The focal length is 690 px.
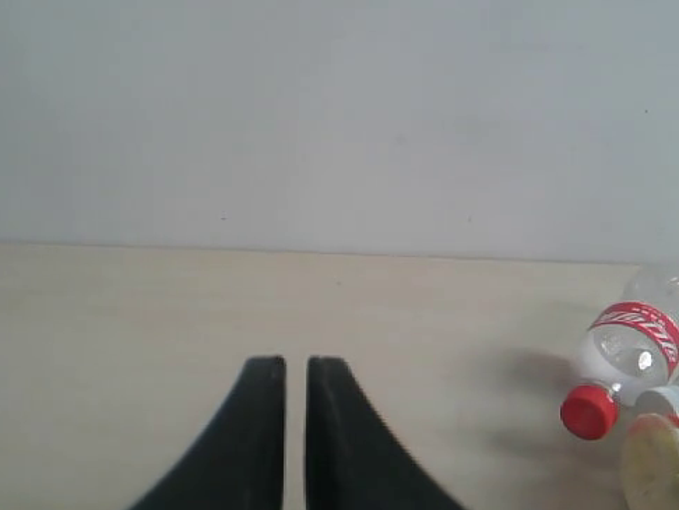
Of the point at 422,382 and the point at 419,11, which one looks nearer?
the point at 422,382

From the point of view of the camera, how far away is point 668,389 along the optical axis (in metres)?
0.415

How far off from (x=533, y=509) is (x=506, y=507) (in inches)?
0.60

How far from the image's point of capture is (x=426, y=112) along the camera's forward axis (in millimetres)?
636

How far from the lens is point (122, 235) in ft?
2.242

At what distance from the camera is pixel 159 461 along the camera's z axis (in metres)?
0.426

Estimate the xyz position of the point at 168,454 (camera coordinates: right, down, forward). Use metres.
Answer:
(-0.107, 0.124, 0.431)

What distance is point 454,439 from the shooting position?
469mm

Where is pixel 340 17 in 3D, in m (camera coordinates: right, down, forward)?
(0.001, -0.204, 0.583)

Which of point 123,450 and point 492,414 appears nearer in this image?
point 123,450

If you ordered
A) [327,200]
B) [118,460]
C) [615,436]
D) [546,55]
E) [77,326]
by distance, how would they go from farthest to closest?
[327,200] > [546,55] > [77,326] > [615,436] > [118,460]

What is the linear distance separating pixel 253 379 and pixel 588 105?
2.002 ft

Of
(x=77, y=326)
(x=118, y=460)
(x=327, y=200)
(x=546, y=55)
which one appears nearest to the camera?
(x=118, y=460)

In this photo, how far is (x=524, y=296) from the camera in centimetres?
66.1

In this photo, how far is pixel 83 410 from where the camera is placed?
462 millimetres

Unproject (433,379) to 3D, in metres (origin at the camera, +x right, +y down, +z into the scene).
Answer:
(0.070, 0.093, 0.528)

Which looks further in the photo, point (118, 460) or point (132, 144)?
point (132, 144)

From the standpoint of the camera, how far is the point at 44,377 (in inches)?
19.30

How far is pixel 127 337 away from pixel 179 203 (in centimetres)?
17.0

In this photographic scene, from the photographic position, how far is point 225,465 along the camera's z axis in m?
0.081

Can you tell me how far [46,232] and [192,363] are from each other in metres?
0.261

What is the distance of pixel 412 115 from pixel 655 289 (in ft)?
0.815

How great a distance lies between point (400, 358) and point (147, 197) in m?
0.295
